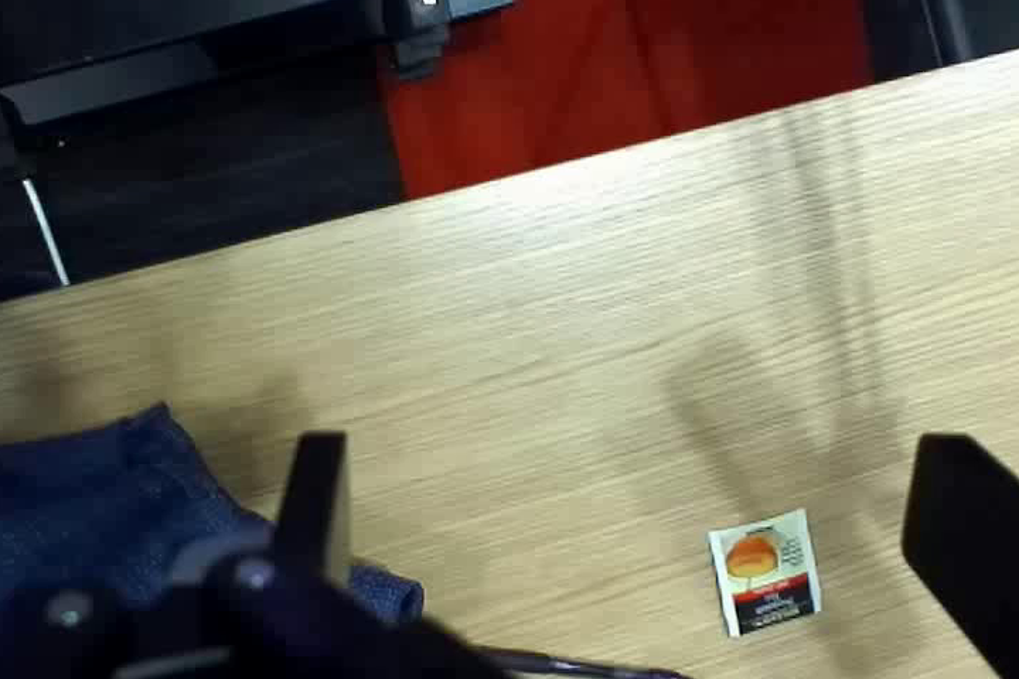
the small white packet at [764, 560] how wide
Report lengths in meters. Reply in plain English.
The real width of the small white packet at [764, 560] is roughly 0.057 meters.
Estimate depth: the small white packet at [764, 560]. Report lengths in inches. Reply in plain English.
Measured from the camera, the small white packet at [764, 560] is 23.3 inches away.
